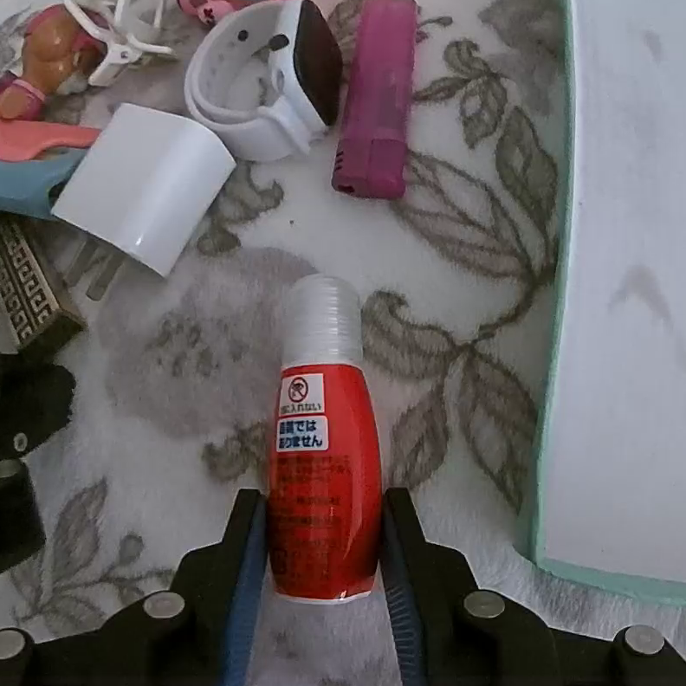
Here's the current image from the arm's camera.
With scissors working up from the picture's bottom, which of the red glue bottle at (325, 449) or the white watch do they reach first?
The red glue bottle

Which has less clearance from the photo's top edge, the red glue bottle at (325, 449) or the white watch?
The white watch

